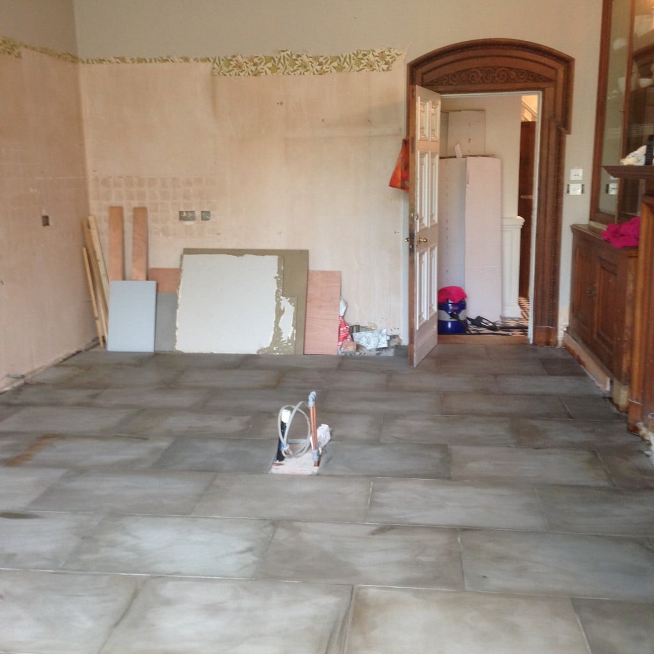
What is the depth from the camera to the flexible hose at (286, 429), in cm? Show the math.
Opposite edges: (293, 404), (293, 457)
True span parallel to the image plane ≈ 28.8 cm
Span in the image = 457 − 404 = 53 px
Focal length ≈ 720 px
Distance = focal length × true span / span in the image = 720 × 28.8 / 53 = 391.2 cm
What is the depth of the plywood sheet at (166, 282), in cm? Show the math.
Opposite edges: (148, 279), (180, 279)
True span parallel to the image plane ≈ 29.1 cm
Span in the image = 180 − 148 = 32 px
Distance = focal length × true span / span in the image = 720 × 29.1 / 32 = 654.8 cm
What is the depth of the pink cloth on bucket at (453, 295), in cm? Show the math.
Opposite edges: (437, 295), (466, 294)
True span parallel to the image plane ≈ 28.8 cm
Span in the image = √((466 − 437)² + (295 − 294)²) = 29 px
Distance = focal length × true span / span in the image = 720 × 28.8 / 29 = 715.0 cm
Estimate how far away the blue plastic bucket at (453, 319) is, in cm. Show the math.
Opposite edges: (451, 302), (451, 334)
True span parallel to the image plane ≈ 32.2 cm
Span in the image = 334 − 302 = 32 px
Distance = focal length × true span / span in the image = 720 × 32.2 / 32 = 724.5 cm
